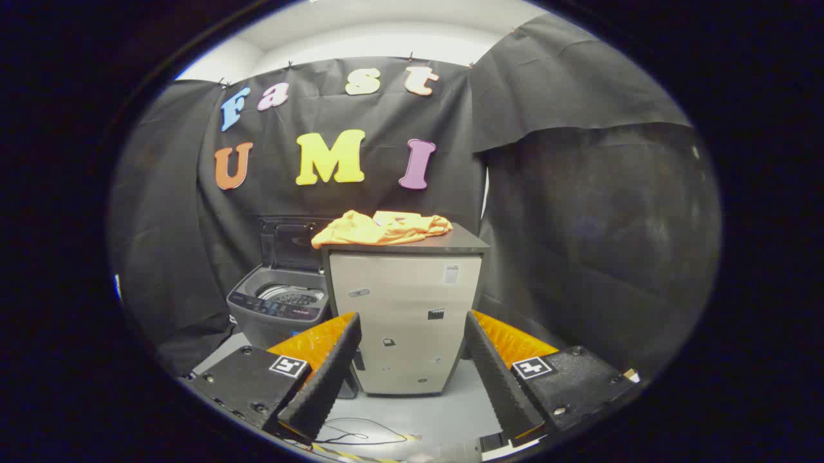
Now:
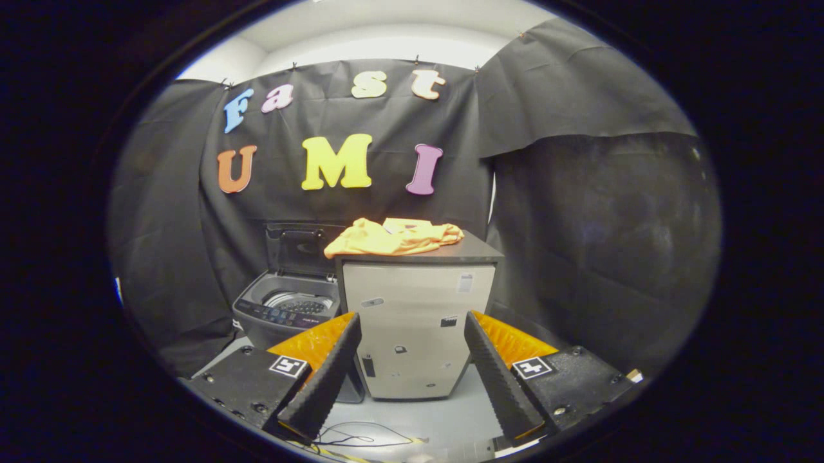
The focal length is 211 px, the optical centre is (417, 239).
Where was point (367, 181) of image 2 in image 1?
[360, 176]
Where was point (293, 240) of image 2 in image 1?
[287, 233]
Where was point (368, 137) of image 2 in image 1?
[361, 133]
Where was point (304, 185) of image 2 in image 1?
[298, 180]
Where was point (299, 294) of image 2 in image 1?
[292, 287]
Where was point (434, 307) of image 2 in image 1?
[420, 298]
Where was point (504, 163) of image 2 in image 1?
[497, 157]
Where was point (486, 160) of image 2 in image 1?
[479, 155]
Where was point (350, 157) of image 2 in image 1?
[343, 153]
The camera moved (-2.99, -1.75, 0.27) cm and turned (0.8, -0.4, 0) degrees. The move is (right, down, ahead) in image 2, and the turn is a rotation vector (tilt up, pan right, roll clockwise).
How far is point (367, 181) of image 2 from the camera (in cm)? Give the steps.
Match in image 1: (360, 176)
Lens distortion: too large to triangulate
Depth by eye ≈ 99.3 cm
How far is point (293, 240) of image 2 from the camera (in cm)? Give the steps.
Match in image 1: (287, 233)
Lens distortion: too large to triangulate
Depth by eye ≈ 71.9 cm
